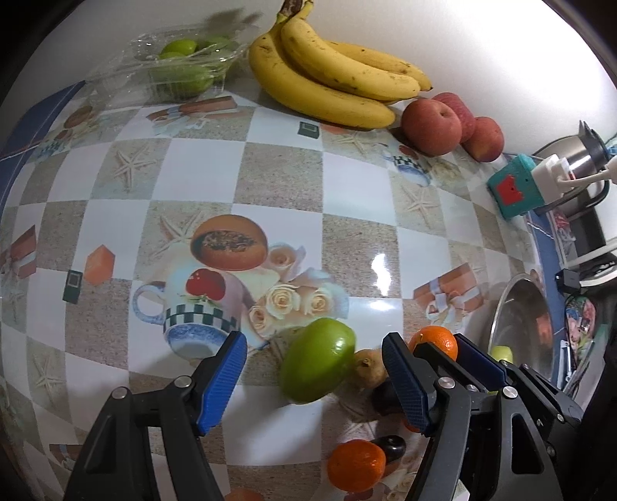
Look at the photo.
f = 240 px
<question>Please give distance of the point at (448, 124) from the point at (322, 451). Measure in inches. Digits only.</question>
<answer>12.8</answer>
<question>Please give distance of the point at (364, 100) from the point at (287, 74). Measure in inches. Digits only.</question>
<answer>3.1</answer>
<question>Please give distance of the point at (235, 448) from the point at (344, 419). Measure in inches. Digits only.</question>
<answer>3.1</answer>
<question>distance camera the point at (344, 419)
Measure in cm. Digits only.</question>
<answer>14.2</answer>
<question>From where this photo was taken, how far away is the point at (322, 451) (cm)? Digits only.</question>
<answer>13.2</answer>
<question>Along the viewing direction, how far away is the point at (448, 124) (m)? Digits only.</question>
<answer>0.191</answer>
